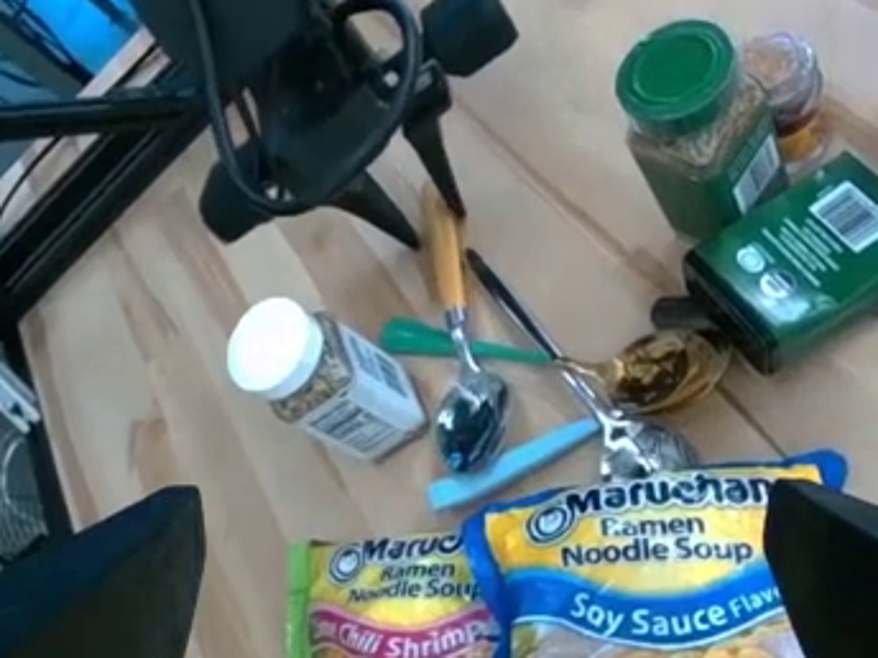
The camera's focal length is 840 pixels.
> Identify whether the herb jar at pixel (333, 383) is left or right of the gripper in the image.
left
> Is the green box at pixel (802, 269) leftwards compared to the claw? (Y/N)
N
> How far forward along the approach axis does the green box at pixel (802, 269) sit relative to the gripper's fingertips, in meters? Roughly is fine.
0.23 meters
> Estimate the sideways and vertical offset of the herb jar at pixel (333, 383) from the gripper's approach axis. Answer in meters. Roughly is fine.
0.05 meters left, 0.07 meters down
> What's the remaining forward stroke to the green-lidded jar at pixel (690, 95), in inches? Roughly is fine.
9 inches
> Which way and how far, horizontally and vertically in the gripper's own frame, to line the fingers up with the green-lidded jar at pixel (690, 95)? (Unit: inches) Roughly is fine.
3 inches right, 2 inches up
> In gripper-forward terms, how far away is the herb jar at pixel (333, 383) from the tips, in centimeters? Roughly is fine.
25 centimeters
